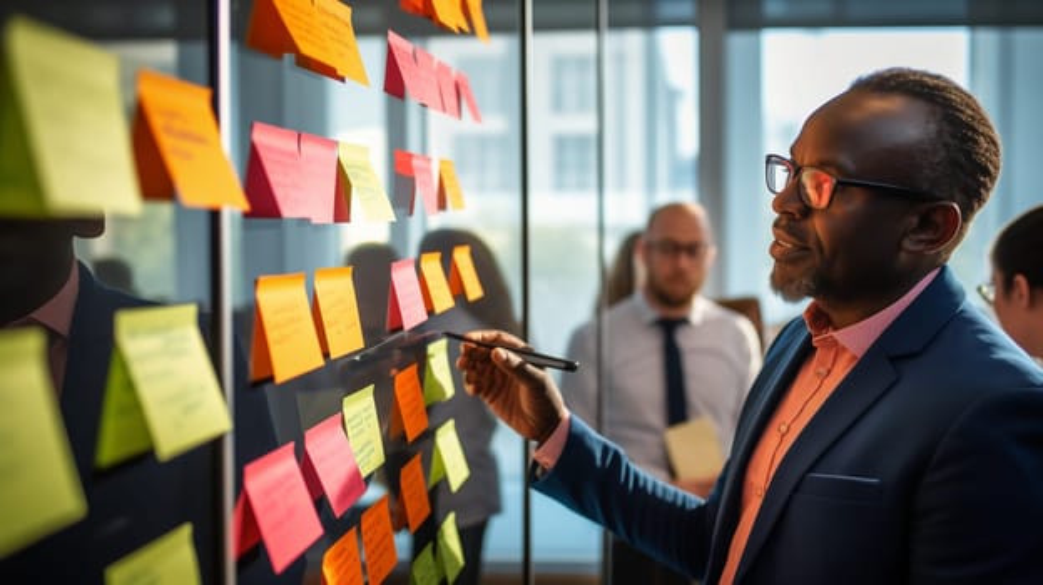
Estimate the sticky note at x=159, y=386's real width, not how big it looks in the image. Report lengths in inches. Digits only.
3.2
What's the end-to-end length of the black eyeglasses at x=823, y=183 (inches)? Digits only.
5.9
What's the real length of the orange sticky note at x=181, y=146, longest dimension (inches)? Digits only.
3.2
how long the pink sticky note at x=281, y=505 is (inches)? Digits only.
2.7
Give me the direct distance from the pink sticky note at x=281, y=505 to the sticky note at x=159, y=386. Report lengths in inches. Digits only.
6.2
